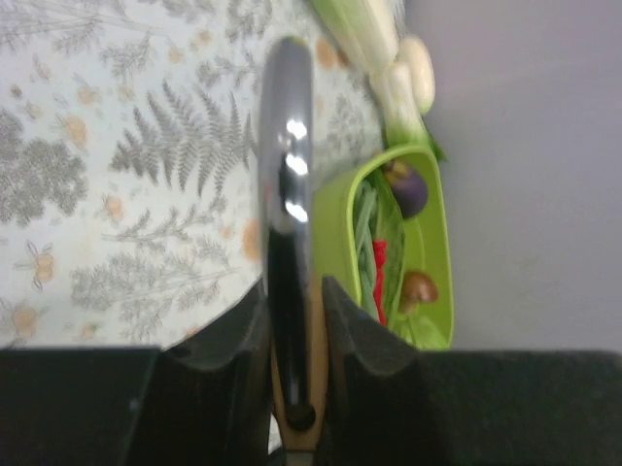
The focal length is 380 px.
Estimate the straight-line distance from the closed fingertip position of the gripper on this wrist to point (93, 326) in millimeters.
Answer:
202

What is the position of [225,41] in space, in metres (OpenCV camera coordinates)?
(-0.075, -0.188, 0.365)

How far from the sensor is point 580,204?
561 mm

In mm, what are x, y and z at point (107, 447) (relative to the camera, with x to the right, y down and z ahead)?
(-15, 16, 29)

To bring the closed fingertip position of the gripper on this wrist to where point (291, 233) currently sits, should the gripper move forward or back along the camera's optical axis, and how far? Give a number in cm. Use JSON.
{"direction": "back", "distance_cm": 6.5}

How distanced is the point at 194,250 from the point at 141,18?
193 mm

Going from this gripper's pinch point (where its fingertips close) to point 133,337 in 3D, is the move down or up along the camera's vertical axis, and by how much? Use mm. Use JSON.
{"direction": "down", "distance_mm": 61}

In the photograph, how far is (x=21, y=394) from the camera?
0.103ft

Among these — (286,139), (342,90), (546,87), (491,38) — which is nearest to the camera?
(286,139)

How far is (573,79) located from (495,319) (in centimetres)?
39.2

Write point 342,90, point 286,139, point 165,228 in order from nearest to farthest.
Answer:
point 286,139
point 165,228
point 342,90

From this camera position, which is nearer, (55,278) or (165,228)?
(55,278)

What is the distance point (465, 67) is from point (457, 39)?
0.053 metres

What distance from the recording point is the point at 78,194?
265 millimetres

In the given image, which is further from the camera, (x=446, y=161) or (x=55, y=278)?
(x=446, y=161)

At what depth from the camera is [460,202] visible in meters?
0.668

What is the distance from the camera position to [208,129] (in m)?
0.351

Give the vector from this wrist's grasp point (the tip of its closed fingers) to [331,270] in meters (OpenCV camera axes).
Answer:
(0.033, 0.020, 0.281)

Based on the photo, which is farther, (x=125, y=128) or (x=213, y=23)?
(x=213, y=23)

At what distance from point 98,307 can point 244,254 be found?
5.75 inches

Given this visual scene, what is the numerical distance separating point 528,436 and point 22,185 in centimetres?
29.2

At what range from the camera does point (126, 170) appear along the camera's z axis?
0.958ft

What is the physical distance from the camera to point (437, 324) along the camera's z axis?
0.645 m

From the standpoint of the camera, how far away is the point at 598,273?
55.2cm

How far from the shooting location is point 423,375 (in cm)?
3.3

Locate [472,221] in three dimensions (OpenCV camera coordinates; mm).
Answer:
(293, -25, 657)

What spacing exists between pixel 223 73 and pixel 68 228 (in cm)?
20.0
